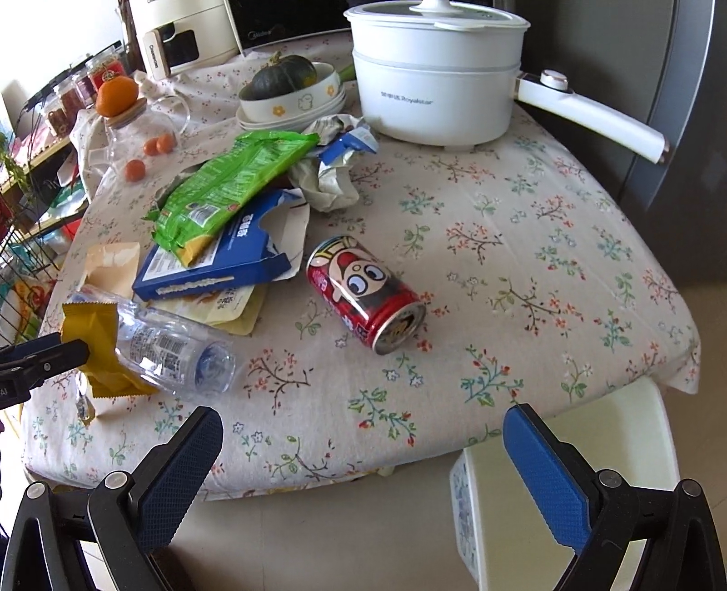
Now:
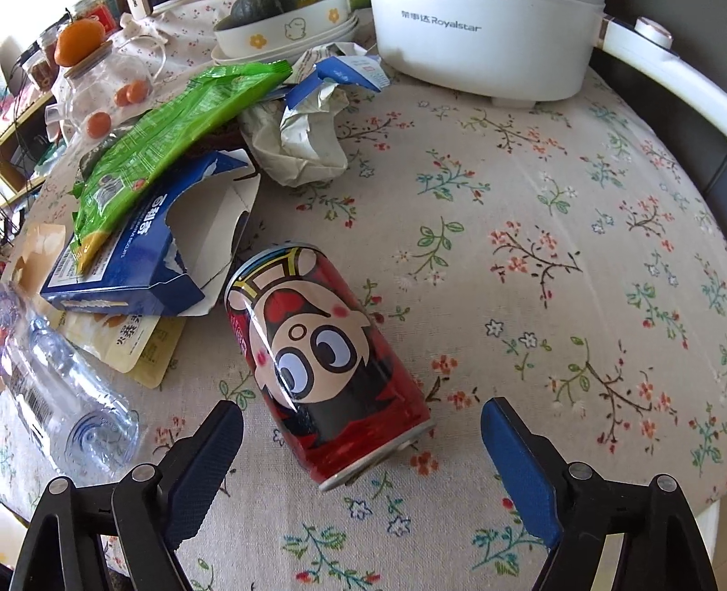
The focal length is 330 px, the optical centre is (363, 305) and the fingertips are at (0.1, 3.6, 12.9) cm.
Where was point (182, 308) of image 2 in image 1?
[277, 274]
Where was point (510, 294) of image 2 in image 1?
[460, 259]
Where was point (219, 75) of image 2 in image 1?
[261, 138]
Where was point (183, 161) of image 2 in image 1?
[258, 195]
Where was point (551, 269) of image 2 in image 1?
[483, 245]
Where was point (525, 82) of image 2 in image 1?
[466, 132]
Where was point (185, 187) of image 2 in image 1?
[267, 209]
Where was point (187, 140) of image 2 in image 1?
[262, 181]
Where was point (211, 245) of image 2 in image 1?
[287, 241]
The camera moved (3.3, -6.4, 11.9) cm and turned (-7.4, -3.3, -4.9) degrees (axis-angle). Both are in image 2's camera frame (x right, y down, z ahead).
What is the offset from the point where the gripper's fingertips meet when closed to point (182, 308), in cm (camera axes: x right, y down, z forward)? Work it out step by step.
In image 1: (277, 274)
Lens distortion: too large to triangulate
Depth ≈ 13.7 cm
Right of the camera ≈ -8.4 cm
Down from the camera ≈ 0.1 cm
From the fingertips = (right, down, depth) − fingertips = (-8.4, 0.1, 13.7) − (0.1, 3.6, 12.9) = (-8.5, -3.5, 0.8) cm
If I closed now, would that point be between the fingertips? no
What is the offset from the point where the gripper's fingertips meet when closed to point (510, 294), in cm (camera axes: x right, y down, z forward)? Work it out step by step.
In image 1: (460, 259)
Lens distortion: small
With the camera's turn undone = (460, 259) rotated by (7.4, 3.3, 4.9) degrees = (489, 223)
Disparity in y = 223 − 294 = -71 px
Pixels from centre = 223 − 305 = -82 px
Depth = (focal length × move down − pixels from centre × move ahead) / disparity = (330 × (-6.4) − (-82) × 11.9) / (-71) = (-2112 − (-975.8)) / (-71) = -1136.2 / (-71) = 16.0 cm
Right of the camera ≈ 7.6 cm
Down from the camera ≈ -0.6 cm
From the fingertips = (right, down, depth) − fingertips = (7.6, -0.6, 16.0) − (0.1, 3.6, 12.9) = (7.5, -4.2, 3.1) cm
If I closed now, would that point be between the fingertips? no
